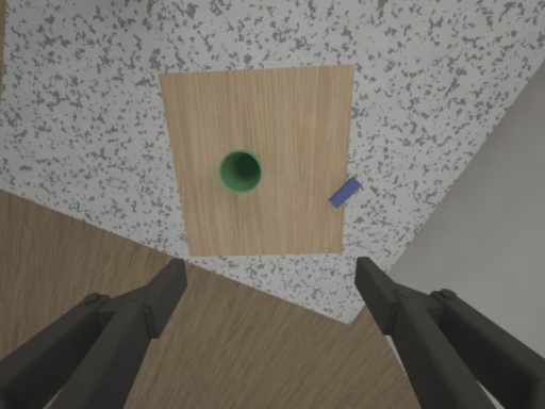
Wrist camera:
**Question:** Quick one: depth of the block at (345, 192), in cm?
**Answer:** 43.1 cm

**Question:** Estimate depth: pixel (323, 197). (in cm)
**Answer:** 44.8 cm

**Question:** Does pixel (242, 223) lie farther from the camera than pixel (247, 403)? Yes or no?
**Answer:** no

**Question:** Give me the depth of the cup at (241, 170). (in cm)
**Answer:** 43.0 cm

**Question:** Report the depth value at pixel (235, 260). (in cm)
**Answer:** 49.8 cm

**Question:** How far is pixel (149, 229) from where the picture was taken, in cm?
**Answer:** 47.8 cm

